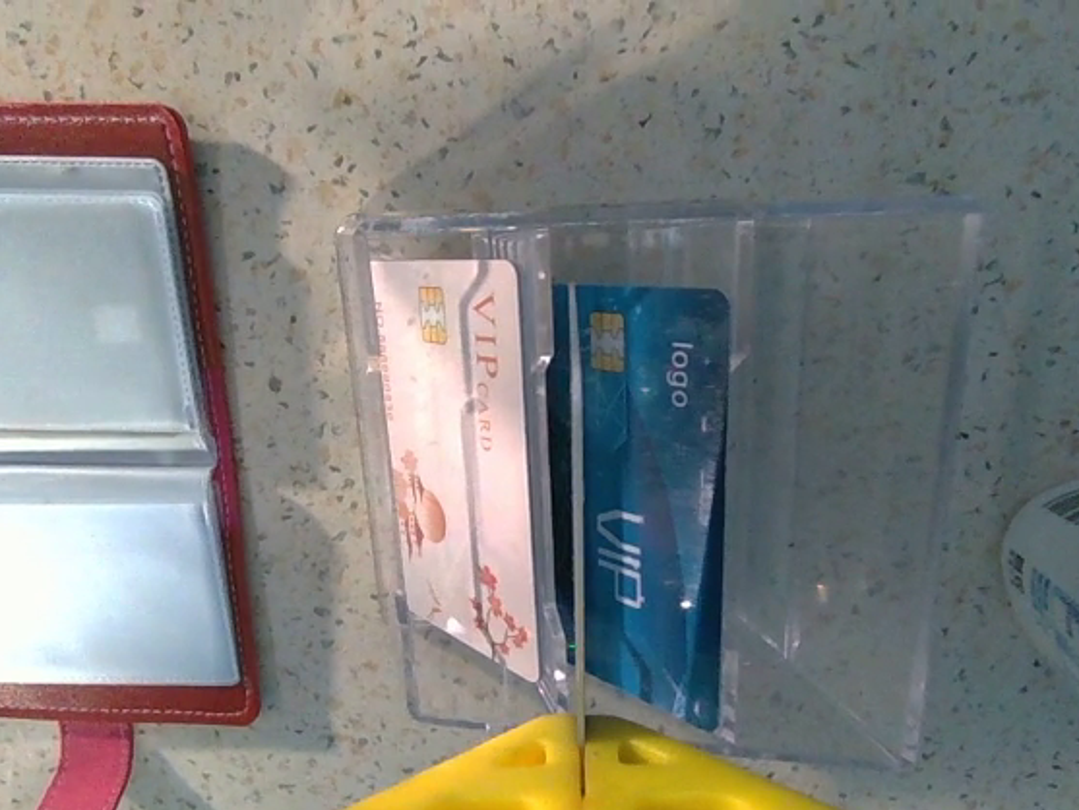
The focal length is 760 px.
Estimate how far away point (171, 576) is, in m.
0.193
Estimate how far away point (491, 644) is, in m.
0.163
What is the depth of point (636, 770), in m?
0.075
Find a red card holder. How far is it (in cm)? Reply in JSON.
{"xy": [97, 446], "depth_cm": 18.3}
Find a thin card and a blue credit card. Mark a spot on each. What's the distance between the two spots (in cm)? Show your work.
Thin card: at (446, 314), depth ≈ 14.6 cm
Blue credit card: at (653, 343), depth ≈ 13.4 cm
Offset across the image ≈ 3.9 cm
Depth offset = 14.6 - 13.4 = 1.2 cm
Straight-line distance = √(offset across the image² + depth offset²) = √(3.9² + 1.2²) = 4.1 cm
